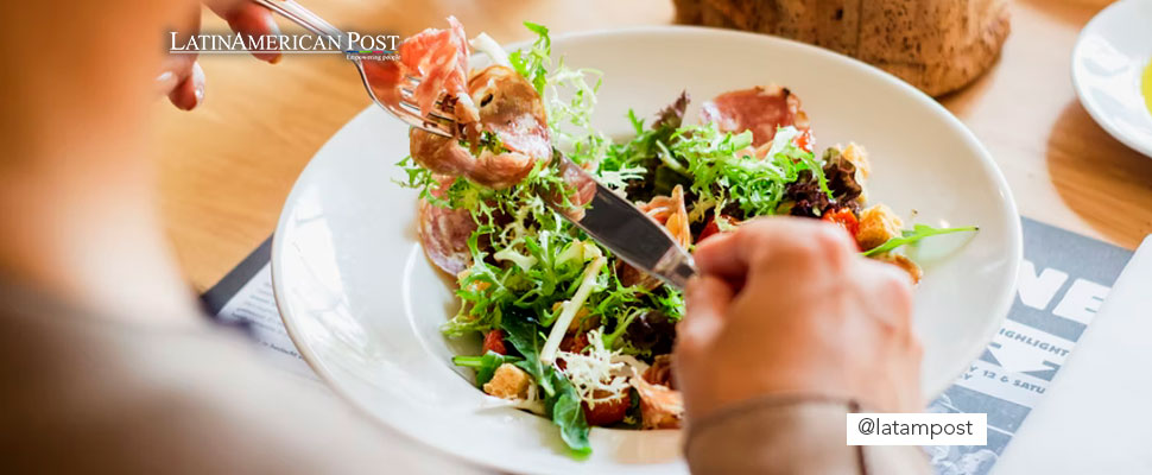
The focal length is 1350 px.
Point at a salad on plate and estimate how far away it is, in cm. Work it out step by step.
Pixel: (569, 279)
Endpoints: (422, 217), (973, 227)
Apparent size = √((973 - 422)² + (227 - 217)²) = 551 px
Physical size ≈ 21.9 cm
Depth = focal length × physical size / apparent size = 1350 × 21.9 / 551 = 53.7 cm
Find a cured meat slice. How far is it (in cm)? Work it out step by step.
Pixel: (502, 125)
Endpoints: (434, 171), (542, 101)
Apparent size = √((542 - 434)² + (171 - 101)²) = 129 px
Physical size ≈ 4.8 cm
Depth = focal length × physical size / apparent size = 1350 × 4.8 / 129 = 50.2 cm
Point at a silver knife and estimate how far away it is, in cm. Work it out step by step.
Pixel: (621, 227)
Endpoints: (552, 159), (688, 278)
Apparent size = √((688 - 552)² + (278 - 159)²) = 181 px
Physical size ≈ 6.6 cm
Depth = focal length × physical size / apparent size = 1350 × 6.6 / 181 = 49.2 cm
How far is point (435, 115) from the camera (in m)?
0.487
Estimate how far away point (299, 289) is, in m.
0.523
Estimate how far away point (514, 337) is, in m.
0.522
